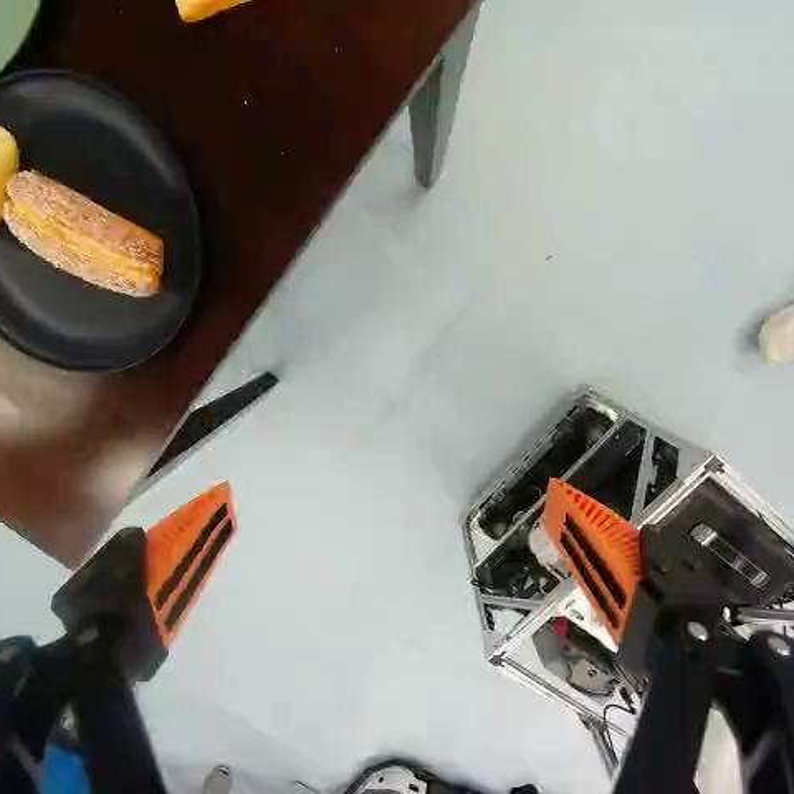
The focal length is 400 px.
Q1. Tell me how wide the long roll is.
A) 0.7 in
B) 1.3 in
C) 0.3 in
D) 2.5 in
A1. D

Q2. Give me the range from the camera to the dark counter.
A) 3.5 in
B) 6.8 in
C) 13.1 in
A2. C

